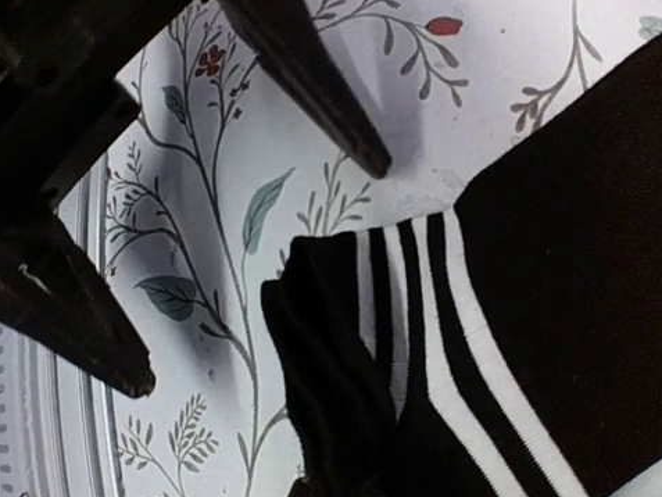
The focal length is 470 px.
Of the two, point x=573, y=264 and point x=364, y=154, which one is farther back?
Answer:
point x=364, y=154
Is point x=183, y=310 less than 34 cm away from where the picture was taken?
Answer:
yes
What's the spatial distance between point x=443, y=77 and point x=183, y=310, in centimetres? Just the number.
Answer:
10.9
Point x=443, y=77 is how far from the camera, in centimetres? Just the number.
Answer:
12.3
